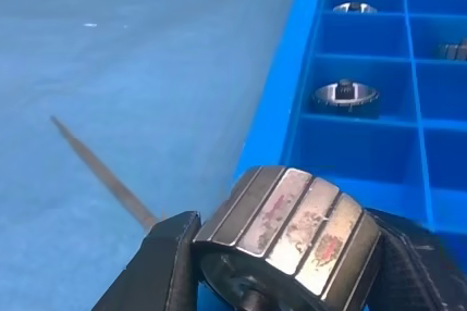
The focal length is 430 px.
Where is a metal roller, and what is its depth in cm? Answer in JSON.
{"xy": [287, 250], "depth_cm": 7.5}
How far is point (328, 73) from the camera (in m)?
0.220
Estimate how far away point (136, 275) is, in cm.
7.1
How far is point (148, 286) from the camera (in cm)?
6.9
